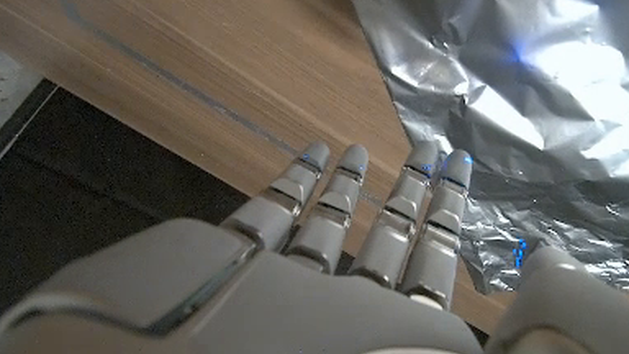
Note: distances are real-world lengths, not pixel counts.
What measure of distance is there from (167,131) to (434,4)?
0.486m

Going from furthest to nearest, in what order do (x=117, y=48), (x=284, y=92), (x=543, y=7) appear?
(x=117, y=48)
(x=284, y=92)
(x=543, y=7)

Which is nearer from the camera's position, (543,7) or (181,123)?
(543,7)

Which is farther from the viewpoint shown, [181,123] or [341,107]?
[181,123]

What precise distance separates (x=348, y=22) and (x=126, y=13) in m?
0.230

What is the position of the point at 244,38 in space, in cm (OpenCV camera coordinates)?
(-5.0, -9.9, 30.4)

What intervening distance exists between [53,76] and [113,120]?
9.2 centimetres

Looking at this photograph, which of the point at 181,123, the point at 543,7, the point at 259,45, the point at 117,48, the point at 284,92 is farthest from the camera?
the point at 181,123

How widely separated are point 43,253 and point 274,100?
0.468 meters

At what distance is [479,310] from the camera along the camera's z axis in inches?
22.51

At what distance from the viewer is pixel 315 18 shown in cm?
24.7

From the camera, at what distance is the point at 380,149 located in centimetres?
33.2

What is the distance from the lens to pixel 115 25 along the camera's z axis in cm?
39.6

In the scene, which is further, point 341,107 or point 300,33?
point 341,107

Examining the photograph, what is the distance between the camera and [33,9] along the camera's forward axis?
460 millimetres

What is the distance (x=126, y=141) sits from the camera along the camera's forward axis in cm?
68.0

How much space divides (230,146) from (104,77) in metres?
0.172

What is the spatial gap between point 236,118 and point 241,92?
5.7 centimetres

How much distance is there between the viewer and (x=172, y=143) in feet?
2.049

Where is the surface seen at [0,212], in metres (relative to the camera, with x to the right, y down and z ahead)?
(-0.440, 0.050, 0.629)

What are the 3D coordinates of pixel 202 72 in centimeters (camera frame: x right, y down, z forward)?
(-10.3, -9.2, 38.7)

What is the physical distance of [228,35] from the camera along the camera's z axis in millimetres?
312

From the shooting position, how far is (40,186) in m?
0.648
